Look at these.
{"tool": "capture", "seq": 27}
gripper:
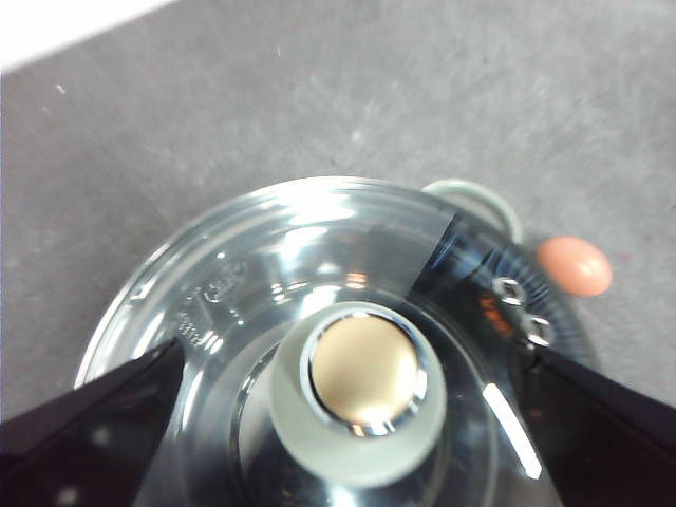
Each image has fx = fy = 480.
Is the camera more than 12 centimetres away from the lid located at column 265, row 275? yes
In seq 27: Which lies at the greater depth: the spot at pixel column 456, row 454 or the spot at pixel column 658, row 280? the spot at pixel column 658, row 280
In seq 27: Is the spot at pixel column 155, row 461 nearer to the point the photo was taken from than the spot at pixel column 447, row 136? yes
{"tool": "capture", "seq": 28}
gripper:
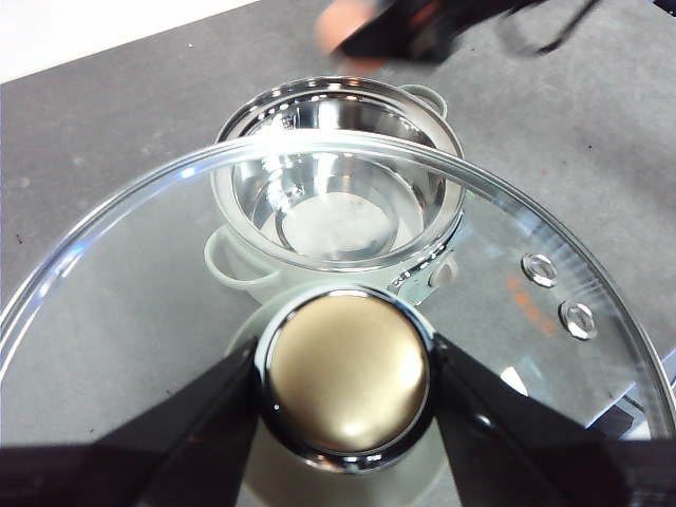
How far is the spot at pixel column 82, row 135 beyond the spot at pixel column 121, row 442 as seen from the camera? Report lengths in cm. 56.4 centimetres
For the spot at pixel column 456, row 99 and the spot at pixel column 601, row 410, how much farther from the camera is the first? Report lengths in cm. 23.6 centimetres
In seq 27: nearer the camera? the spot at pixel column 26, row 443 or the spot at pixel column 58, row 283 the spot at pixel column 26, row 443
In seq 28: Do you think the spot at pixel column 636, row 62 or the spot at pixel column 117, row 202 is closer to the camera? the spot at pixel column 117, row 202
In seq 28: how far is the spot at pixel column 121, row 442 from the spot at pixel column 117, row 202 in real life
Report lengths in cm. 12.3 centimetres
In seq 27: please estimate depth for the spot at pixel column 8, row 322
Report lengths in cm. 36.9 centimetres
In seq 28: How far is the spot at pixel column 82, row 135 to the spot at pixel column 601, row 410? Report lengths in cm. 69.4 centimetres
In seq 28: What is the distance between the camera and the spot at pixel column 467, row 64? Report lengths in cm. 74.9 centimetres
